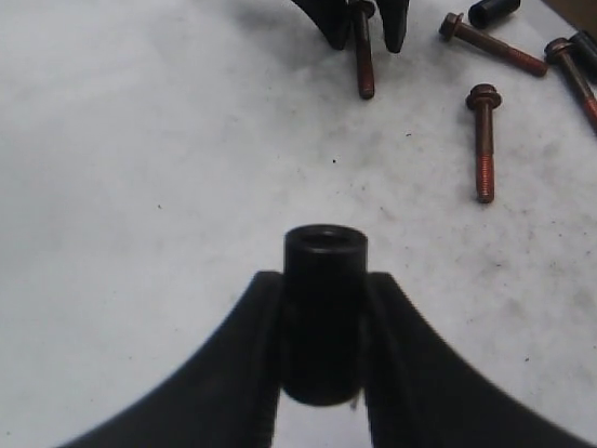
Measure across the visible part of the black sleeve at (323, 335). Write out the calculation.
Physical span: about 3.6 cm
Edges: (322, 406), (325, 224)
Span in the image = sqrt((325 - 322)^2 + (406 - 224)^2) = 182 px
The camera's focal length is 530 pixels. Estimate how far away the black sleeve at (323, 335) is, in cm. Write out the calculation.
Distance from the camera = focal length * physical span / span in the image = 530 * 3.6 / 182 = 10.5 cm
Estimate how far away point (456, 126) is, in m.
0.32
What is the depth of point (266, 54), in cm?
32.9
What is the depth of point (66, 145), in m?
0.28
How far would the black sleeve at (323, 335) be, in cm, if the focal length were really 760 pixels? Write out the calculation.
Distance from the camera = focal length * physical span / span in the image = 760 * 3.6 / 182 = 15.0 cm
